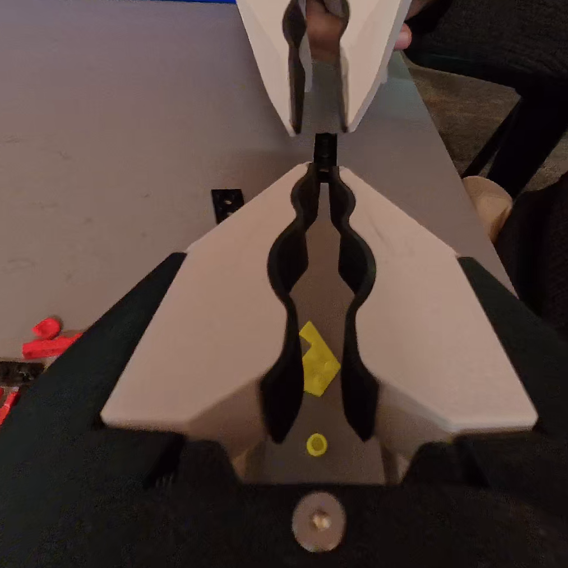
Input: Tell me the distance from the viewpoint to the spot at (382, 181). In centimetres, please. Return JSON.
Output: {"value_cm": 27.5}
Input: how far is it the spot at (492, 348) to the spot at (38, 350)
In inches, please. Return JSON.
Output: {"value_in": 6.4}
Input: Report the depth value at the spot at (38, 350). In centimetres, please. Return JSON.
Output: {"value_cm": 18.1}
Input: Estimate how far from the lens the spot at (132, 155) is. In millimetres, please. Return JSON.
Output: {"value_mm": 242}
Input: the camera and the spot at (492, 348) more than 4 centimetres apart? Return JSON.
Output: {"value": true}
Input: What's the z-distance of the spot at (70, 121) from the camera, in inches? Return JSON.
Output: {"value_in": 9.6}
